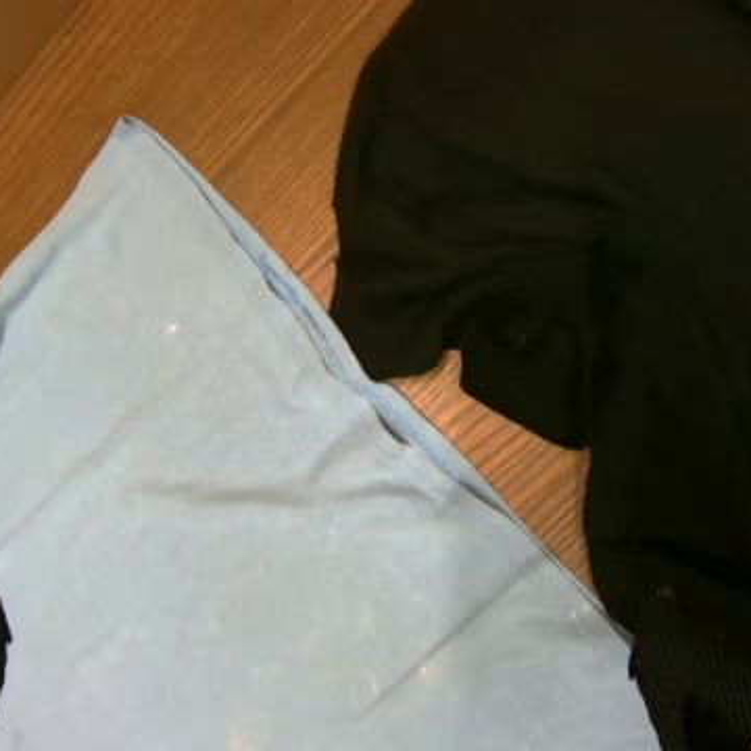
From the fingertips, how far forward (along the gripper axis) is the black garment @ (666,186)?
29.2 cm
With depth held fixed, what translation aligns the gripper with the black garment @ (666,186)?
right: 18.0 cm, up: 1.3 cm
